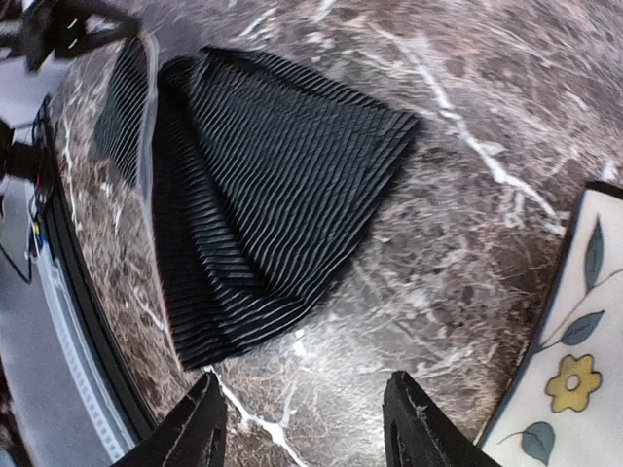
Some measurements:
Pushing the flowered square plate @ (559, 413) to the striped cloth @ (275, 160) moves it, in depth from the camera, farther
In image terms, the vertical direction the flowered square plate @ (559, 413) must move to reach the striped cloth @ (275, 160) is up.
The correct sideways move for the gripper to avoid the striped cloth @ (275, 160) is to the right.
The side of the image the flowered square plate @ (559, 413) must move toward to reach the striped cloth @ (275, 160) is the left.
